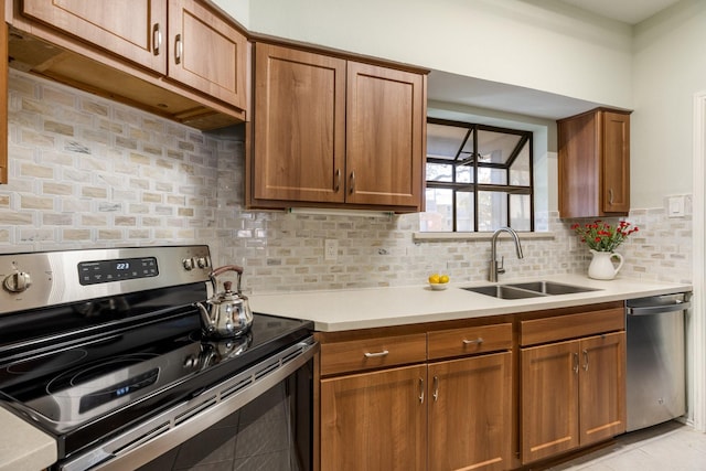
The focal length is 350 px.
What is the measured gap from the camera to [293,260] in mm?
1954

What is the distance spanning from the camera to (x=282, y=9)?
5.24 feet

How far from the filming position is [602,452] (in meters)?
1.97

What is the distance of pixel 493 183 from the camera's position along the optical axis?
8.87 feet

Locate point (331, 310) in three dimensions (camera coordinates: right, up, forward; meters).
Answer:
(-0.10, -0.33, 1.55)

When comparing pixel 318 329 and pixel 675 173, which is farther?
pixel 675 173

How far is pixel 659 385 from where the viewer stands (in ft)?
6.89

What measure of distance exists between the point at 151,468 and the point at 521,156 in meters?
2.97

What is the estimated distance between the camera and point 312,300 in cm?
177

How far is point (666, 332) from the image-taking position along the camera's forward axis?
84.0 inches

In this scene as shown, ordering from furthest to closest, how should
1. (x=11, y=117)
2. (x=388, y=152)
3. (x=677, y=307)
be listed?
(x=677, y=307)
(x=388, y=152)
(x=11, y=117)

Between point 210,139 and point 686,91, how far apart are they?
2962 millimetres

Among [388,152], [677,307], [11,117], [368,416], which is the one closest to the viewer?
[11,117]

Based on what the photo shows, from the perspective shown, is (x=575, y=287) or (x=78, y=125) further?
(x=575, y=287)

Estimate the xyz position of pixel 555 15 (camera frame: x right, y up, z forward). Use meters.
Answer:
(1.28, 1.39, 2.20)

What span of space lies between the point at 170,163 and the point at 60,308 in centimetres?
76

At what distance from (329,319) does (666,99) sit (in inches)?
107

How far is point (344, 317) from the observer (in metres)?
1.43

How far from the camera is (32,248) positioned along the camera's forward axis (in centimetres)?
112

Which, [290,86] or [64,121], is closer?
[64,121]

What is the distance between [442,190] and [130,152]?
1.91m

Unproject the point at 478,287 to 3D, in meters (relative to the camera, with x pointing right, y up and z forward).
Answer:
(0.82, -0.34, 2.29)

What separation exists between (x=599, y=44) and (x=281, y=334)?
2.81m
